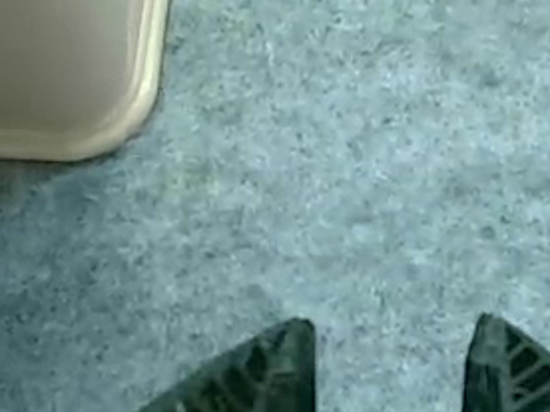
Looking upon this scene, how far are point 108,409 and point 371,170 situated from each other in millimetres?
72

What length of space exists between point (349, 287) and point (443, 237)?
0.074 ft

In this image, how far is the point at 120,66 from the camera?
189mm

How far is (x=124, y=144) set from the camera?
201 mm

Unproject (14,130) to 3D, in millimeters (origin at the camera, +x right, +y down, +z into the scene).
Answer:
(-53, -16, 193)

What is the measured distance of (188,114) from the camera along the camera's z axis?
0.666 ft

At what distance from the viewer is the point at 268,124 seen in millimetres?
201

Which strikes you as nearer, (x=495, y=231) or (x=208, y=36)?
(x=495, y=231)

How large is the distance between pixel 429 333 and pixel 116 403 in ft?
0.202

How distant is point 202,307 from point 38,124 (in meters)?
0.051

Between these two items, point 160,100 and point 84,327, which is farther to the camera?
point 160,100

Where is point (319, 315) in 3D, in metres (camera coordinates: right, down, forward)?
(0.009, 0.022, 0.181)

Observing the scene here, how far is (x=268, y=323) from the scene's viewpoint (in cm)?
18.1

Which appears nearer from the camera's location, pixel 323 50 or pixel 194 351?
pixel 194 351

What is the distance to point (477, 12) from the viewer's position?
0.211 m

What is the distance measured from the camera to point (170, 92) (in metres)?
0.206

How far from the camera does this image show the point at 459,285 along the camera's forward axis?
18.1 cm

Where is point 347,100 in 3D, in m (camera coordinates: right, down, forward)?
(0.016, -0.024, 0.202)

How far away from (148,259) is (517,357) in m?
0.094

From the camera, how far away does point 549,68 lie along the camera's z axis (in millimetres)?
203
